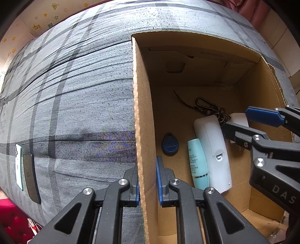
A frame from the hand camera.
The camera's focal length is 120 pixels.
The physical width of the blue key fob seen at (170, 144) comes out to 28 millimetres.
As far as I can tell, the teal tube seen at (197, 161) is 152 millimetres from the camera.
For the open cardboard box seen at (142, 112) versus the blue key fob seen at (170, 144), closer to the camera is the open cardboard box.
